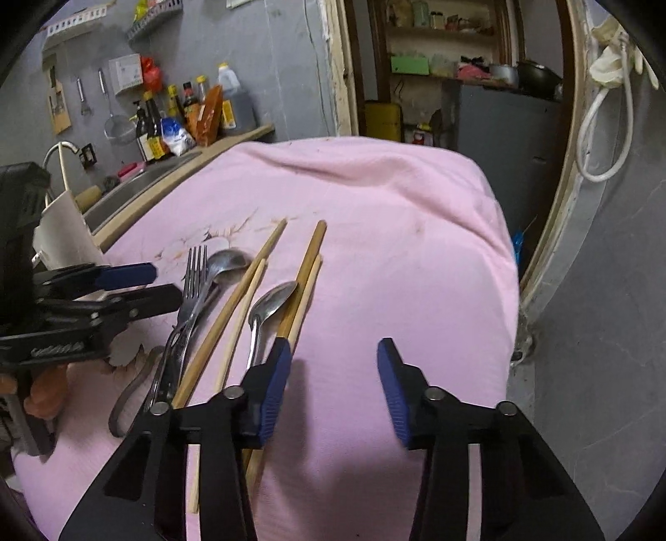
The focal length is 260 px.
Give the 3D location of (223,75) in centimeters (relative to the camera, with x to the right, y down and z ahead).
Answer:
(-32.1, -60.8, 54.0)

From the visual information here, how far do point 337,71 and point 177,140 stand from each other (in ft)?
1.753

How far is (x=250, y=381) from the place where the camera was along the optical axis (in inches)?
3.41

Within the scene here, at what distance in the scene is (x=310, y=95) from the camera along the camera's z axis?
0.604 m

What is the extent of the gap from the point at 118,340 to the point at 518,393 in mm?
1080

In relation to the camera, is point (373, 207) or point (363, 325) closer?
point (363, 325)

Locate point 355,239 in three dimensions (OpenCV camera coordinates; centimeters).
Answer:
(2.1, -3.2, 21.5)

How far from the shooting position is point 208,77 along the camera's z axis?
60.6 cm

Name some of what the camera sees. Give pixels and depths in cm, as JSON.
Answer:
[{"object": "sink", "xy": [136, 182], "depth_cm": 65.1}, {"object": "pink floral cloth", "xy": [396, 249], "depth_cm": 19.5}, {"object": "smaller spoon", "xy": [272, 301], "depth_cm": 16.4}, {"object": "steel fork", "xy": [193, 274], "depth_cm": 20.0}, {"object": "large spoon", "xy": [227, 265], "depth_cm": 20.3}]

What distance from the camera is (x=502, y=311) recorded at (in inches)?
6.15

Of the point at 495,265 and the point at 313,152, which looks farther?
the point at 313,152

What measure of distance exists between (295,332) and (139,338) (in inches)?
5.37

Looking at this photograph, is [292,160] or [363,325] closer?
[363,325]

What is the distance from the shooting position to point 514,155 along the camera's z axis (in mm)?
768

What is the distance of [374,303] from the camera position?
0.163 meters

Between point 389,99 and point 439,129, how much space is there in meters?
0.508

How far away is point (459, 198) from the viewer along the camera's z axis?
20.2cm

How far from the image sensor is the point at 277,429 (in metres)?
0.113
